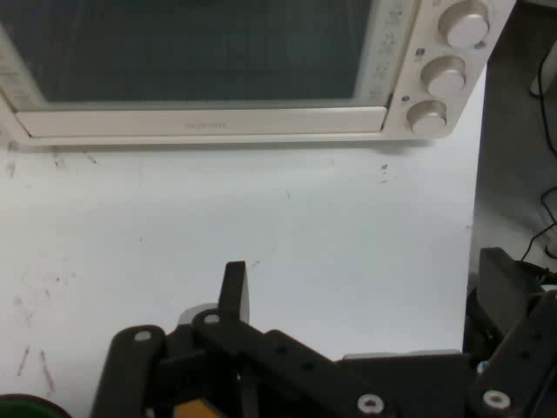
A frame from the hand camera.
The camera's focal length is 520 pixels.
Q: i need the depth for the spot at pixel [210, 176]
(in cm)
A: 60.9 cm
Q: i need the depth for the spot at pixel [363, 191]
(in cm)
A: 60.1 cm
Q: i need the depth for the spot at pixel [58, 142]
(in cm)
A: 59.0 cm
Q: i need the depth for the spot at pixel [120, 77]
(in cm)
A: 51.3 cm
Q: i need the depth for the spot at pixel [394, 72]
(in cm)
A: 51.7 cm
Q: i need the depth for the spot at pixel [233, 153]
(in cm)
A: 62.1 cm
